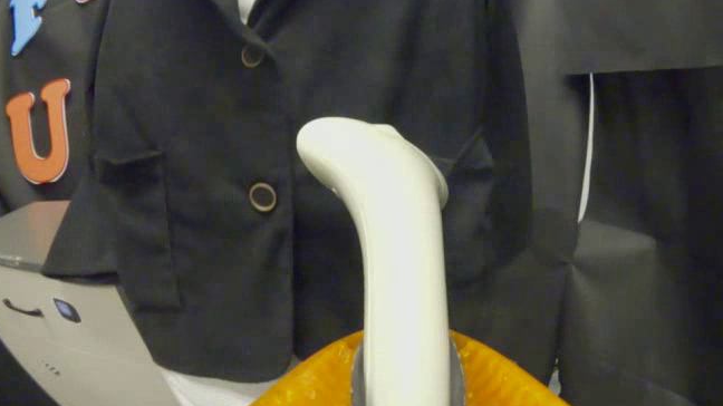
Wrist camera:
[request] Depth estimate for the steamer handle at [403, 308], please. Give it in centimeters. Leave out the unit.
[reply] 10.7
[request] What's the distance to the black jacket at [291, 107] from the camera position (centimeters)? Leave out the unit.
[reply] 26.3
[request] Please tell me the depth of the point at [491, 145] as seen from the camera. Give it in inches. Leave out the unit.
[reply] 11.3
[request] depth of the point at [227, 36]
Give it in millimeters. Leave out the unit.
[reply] 240
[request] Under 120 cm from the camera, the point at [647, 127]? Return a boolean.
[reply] True
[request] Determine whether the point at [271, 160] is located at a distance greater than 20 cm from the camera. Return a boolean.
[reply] True
